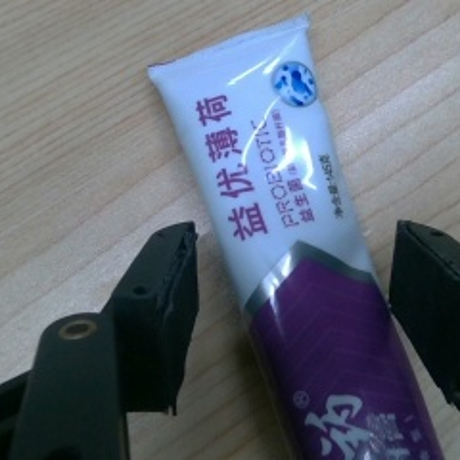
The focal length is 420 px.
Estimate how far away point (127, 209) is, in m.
0.12
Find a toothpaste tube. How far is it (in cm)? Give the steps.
Pixel: (238, 91)
Edges: (232, 279), (362, 239)
Span in pixels = √((362 − 232)² + (279 − 239)²) = 136 px
Physical span ≈ 3.3 cm
Distance = focal length × physical span ÷ span in pixels = 420 × 3.3 ÷ 136 = 10.2 cm
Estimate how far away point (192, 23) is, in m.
0.12
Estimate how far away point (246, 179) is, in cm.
9.8
